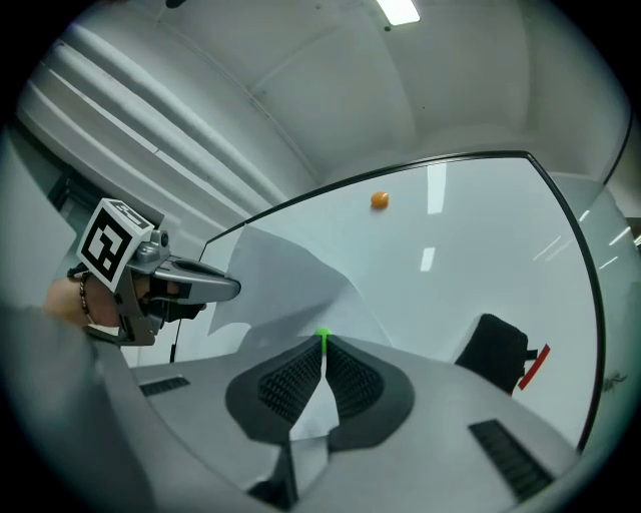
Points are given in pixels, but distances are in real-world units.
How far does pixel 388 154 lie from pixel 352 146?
43.9cm

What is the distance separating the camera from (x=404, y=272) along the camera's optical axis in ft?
0.562

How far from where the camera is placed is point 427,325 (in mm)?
134

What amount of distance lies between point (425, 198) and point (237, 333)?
424 millimetres

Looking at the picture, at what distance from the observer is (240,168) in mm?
605

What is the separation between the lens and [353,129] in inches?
54.21

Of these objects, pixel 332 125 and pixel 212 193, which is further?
pixel 332 125

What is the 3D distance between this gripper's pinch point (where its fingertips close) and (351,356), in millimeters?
39

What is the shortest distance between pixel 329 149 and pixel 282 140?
1.818ft

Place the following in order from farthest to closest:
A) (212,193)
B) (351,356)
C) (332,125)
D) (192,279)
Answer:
(332,125)
(212,193)
(192,279)
(351,356)

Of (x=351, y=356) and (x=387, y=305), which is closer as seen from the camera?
(x=351, y=356)

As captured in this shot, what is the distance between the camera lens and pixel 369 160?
1.615 metres

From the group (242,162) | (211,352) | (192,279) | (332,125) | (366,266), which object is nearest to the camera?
(192,279)

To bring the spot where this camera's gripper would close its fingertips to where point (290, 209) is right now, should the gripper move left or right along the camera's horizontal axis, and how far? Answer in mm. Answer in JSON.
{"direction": "left", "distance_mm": 70}

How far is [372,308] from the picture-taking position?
0.174m

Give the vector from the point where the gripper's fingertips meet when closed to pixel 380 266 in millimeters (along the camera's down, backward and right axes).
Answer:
(-42, -84, 83)

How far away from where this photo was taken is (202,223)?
84.2 cm

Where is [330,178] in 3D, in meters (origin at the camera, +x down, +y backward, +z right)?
(-1.037, -1.852, 0.103)

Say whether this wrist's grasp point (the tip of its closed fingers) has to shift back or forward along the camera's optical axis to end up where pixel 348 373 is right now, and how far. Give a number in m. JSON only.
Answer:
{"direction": "back", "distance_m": 0.031}

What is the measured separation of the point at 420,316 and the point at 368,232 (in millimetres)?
133

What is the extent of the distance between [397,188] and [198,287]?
318mm

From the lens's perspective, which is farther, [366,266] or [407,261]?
[366,266]

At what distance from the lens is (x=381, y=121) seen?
4.093ft

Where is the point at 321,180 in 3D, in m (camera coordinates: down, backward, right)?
(-1.031, -1.896, -0.016)

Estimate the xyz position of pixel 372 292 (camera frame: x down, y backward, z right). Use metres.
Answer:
(0.043, -0.182, 0.063)

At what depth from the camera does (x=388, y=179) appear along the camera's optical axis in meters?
0.243

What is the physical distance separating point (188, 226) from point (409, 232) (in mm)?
1127
